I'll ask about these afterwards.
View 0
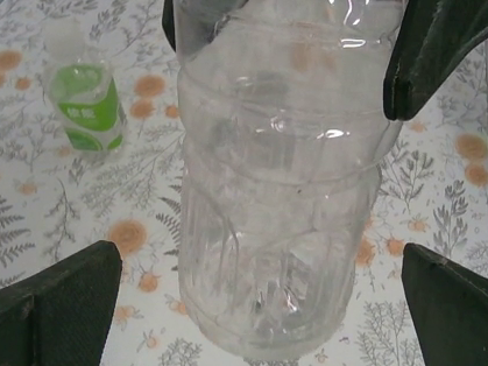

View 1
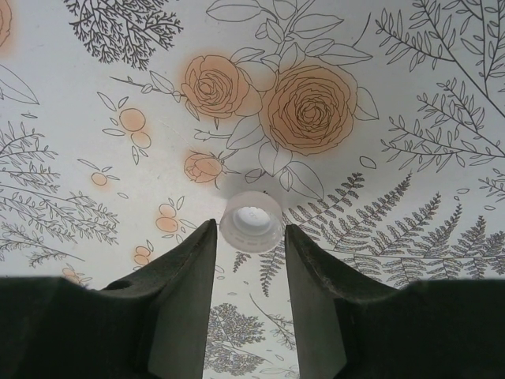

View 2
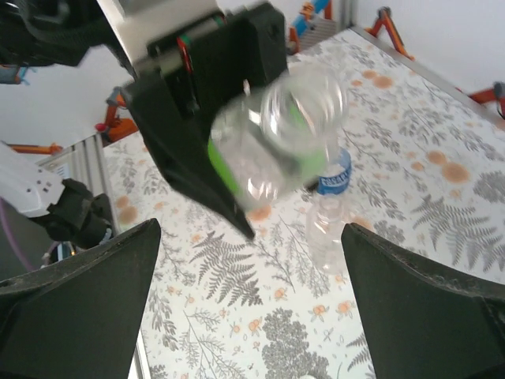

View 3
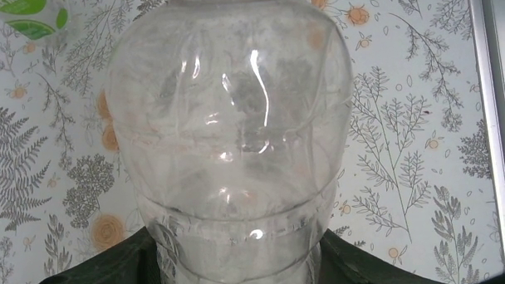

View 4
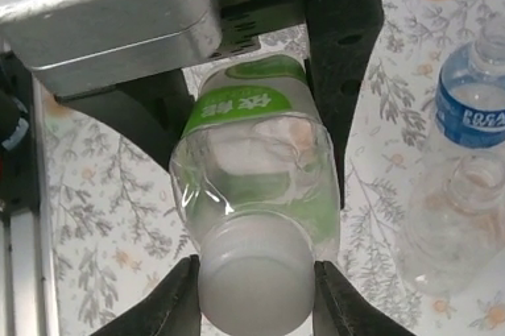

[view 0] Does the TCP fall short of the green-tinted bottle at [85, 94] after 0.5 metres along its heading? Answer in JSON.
{"estimate": false}
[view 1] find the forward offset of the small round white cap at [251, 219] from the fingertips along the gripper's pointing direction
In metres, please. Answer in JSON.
{"estimate_m": 0.005}
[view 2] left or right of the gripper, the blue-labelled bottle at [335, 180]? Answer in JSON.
{"estimate": "right"}
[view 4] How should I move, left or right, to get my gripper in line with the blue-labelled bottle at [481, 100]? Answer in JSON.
{"estimate": "right"}
